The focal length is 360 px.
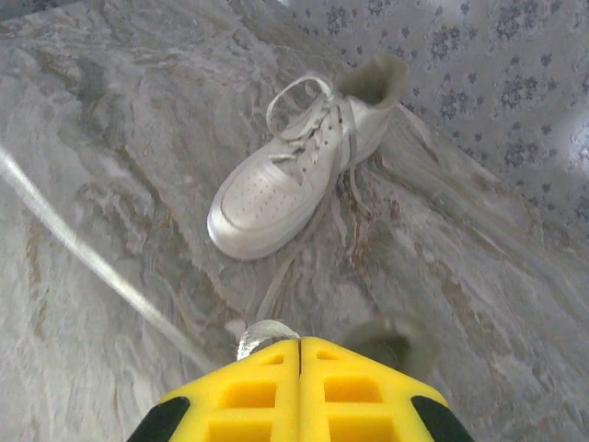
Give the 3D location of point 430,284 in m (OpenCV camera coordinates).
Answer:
(0.151, 0.070, 0.403)

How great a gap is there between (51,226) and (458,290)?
0.437m

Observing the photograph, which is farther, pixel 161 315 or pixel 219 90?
pixel 219 90

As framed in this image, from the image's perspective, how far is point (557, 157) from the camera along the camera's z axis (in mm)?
469

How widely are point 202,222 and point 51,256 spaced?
0.473ft

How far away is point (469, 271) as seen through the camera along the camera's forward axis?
1.384 ft

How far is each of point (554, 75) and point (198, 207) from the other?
1.453 ft

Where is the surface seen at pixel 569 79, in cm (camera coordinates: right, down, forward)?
(31.8, -16.5, 41.3)

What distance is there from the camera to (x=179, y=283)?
35.0cm

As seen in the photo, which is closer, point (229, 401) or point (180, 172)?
point (229, 401)

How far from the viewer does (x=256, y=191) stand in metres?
0.347

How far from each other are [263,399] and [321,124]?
1.048 feet

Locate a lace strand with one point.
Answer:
(265, 332)

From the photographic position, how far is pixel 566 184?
1.572 ft

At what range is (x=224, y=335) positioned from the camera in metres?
0.333

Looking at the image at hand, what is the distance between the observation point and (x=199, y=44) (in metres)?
0.534

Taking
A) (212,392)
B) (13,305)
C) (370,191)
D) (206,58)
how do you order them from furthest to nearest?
(206,58) > (370,191) > (13,305) > (212,392)

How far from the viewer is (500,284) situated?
0.420m
